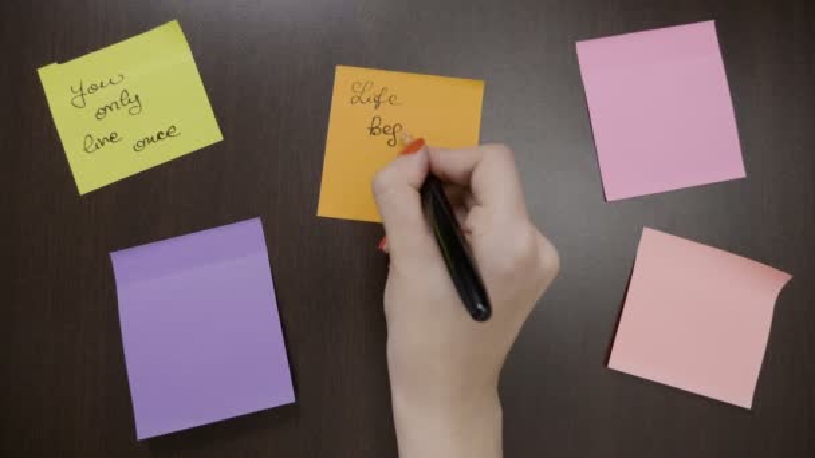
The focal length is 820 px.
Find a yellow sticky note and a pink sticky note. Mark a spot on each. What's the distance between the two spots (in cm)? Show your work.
Yellow sticky note: at (129, 106), depth ≈ 41.7 cm
Pink sticky note: at (660, 110), depth ≈ 42.0 cm
Difference in the image plane ≈ 27.1 cm
Depth difference = 42.0 - 41.7 = 0.3 cm
Straight-line distance = sqrt(difference in the image plane^2 + depth difference^2) = sqrt(27.1^2 + 0.3^2) = 27.1 cm
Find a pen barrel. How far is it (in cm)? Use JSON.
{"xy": [455, 249], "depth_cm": 34.2}
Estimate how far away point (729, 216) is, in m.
0.422
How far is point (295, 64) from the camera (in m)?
0.419
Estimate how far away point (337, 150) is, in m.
0.415
